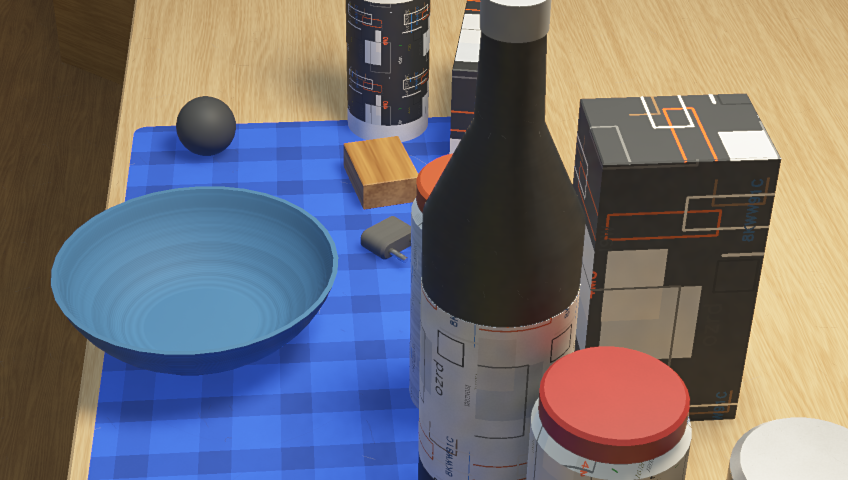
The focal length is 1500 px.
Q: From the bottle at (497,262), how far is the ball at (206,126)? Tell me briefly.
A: Roughly 44.2 centimetres in a straight line.
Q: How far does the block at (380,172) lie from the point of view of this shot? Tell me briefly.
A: The block at (380,172) sits about 103.5 centimetres away.
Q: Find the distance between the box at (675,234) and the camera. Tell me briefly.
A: Maybe 78.3 centimetres.
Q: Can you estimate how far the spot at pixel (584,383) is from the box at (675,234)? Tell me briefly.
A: Close to 13.0 centimetres.
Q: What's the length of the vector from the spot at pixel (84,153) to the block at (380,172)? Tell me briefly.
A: Estimated: 141.8 centimetres.
